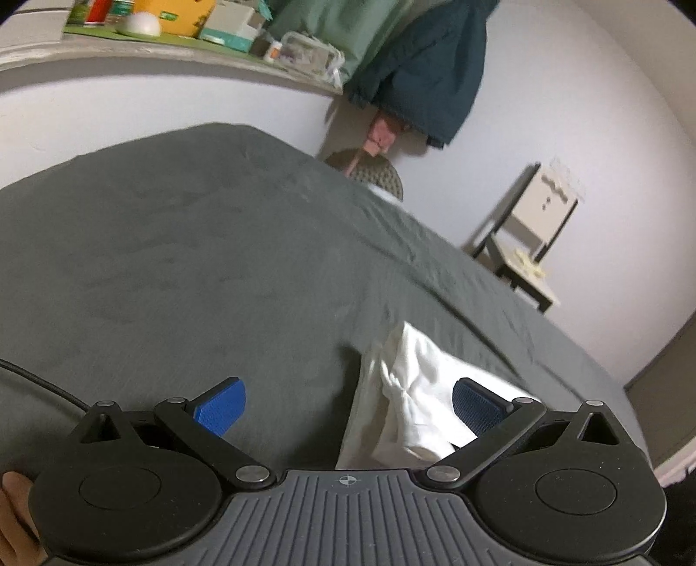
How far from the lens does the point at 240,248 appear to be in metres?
0.338

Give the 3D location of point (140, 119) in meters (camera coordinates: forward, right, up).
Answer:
(0.407, -0.343, 0.308)

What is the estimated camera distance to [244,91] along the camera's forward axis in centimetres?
63.0

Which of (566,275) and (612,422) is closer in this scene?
(612,422)

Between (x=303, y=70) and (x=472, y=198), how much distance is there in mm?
1138

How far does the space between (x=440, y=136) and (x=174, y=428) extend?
1490 millimetres

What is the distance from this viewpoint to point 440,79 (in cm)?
106.8

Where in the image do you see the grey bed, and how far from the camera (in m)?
(182,270), 0.272 m

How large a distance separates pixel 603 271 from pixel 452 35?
169.9 centimetres

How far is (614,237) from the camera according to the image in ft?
4.976

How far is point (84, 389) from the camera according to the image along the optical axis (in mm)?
154

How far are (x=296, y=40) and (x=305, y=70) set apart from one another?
15.3 cm

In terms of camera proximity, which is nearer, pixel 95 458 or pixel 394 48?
pixel 95 458

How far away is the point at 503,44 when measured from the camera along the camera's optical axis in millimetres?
1159

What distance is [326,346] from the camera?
30.2 centimetres

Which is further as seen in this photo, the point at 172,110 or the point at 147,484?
the point at 172,110

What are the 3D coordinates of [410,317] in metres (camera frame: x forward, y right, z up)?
(0.416, 0.086, -0.021)

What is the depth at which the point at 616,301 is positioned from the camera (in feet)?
5.593
